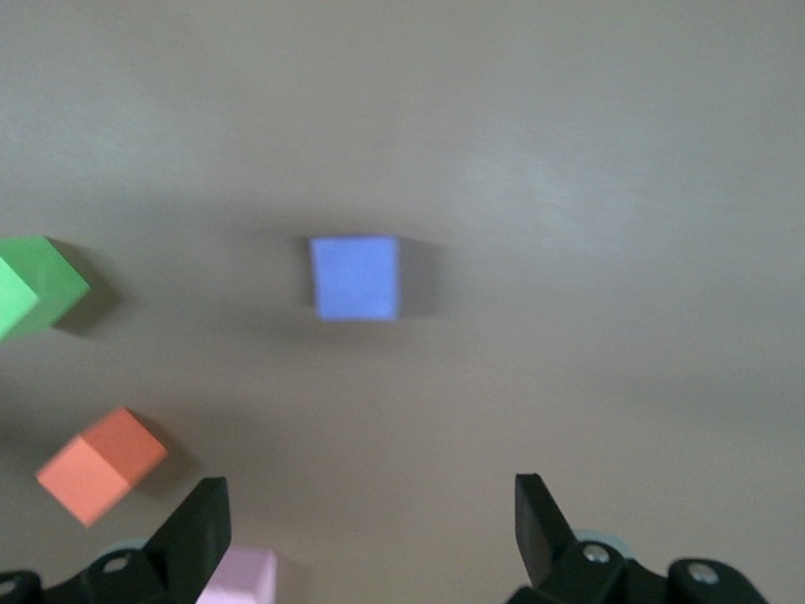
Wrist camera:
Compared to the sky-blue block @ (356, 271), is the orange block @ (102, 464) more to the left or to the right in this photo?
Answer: left
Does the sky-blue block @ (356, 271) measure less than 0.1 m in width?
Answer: yes
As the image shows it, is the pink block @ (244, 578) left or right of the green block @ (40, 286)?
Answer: right
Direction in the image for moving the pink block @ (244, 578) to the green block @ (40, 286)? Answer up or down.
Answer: up
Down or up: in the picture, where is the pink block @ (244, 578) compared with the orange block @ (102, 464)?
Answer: down
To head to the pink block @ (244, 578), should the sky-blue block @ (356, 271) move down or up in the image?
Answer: down
